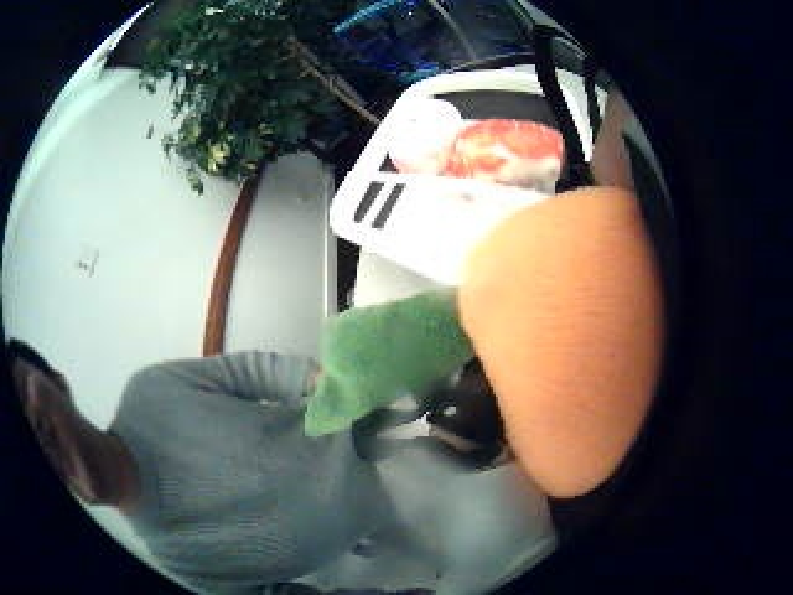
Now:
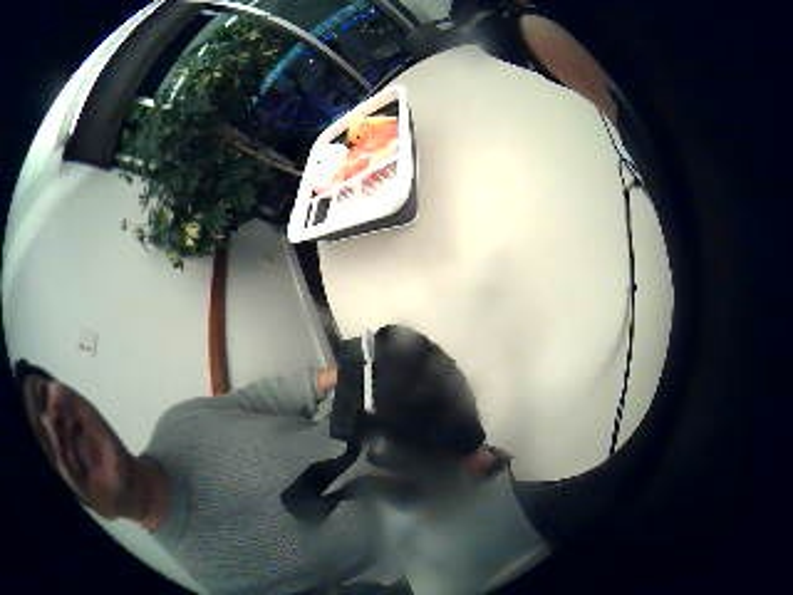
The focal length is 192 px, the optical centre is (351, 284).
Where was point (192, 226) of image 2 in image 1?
[219, 149]
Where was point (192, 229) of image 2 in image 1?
[218, 152]
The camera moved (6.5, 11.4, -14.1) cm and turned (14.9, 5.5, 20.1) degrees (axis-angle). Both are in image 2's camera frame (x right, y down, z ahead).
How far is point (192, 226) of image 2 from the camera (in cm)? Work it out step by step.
Same point in image 1: (219, 149)
Lens distortion: too large to triangulate
Depth ≈ 66.2 cm
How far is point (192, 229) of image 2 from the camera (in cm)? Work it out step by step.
Same point in image 1: (218, 152)
Lens distortion: too large to triangulate
Depth ≈ 66.2 cm
